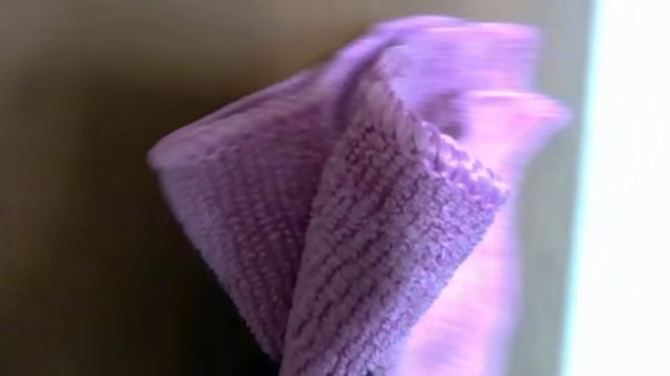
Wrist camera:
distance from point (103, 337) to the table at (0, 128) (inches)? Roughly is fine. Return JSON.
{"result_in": 2}

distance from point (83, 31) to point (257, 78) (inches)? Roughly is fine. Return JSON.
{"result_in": 2}

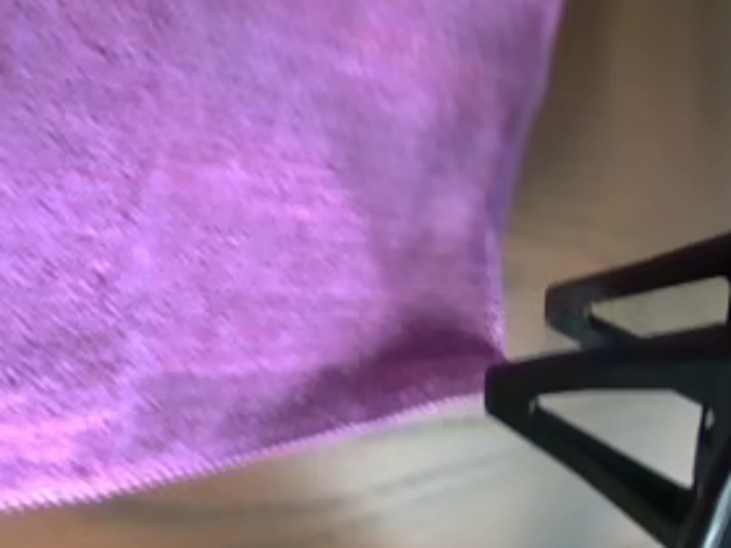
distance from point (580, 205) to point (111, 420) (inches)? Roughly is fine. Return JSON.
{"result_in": 9}

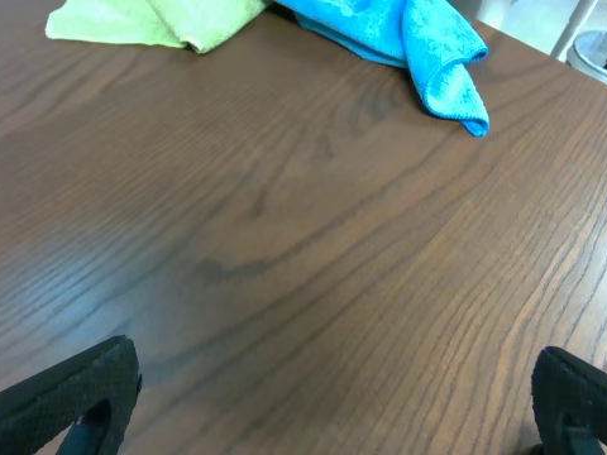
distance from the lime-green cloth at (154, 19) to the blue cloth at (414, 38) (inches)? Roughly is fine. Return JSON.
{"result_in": 10}

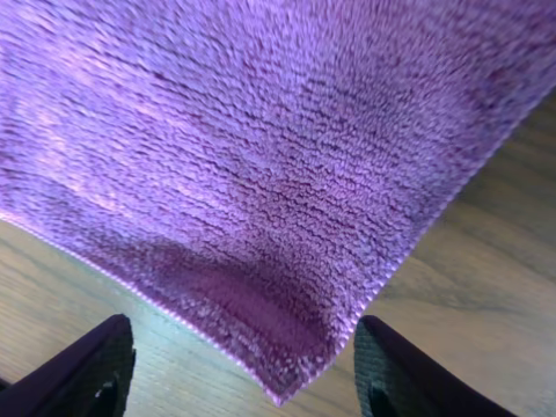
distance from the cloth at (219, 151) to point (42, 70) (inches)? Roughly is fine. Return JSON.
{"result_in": 3}

